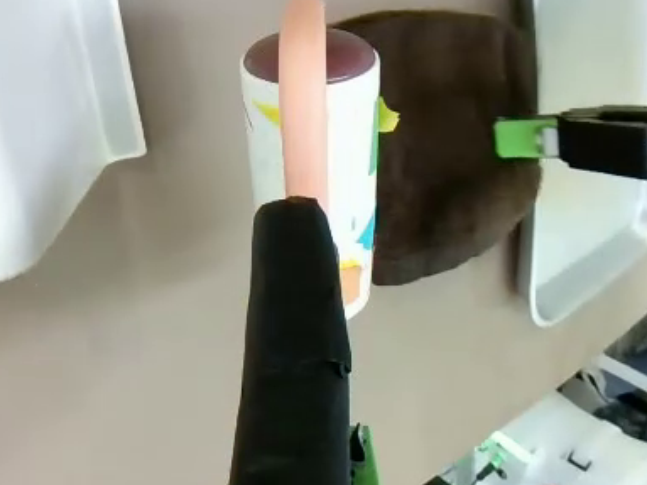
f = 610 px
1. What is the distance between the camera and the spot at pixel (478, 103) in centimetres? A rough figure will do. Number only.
38
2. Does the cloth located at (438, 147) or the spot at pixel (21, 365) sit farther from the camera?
cloth located at (438, 147)
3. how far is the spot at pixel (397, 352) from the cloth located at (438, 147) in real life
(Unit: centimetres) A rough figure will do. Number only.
16
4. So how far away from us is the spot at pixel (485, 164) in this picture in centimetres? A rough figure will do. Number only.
40
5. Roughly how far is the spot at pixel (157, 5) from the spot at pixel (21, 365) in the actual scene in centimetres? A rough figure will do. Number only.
18
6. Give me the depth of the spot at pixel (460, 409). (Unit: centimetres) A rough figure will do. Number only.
53
